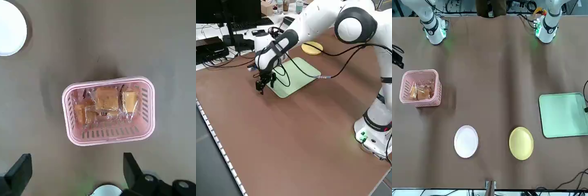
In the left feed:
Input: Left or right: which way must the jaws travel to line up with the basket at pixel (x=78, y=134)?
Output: Left.
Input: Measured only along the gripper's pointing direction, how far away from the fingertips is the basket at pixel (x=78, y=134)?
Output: Approximately 14.7 in.
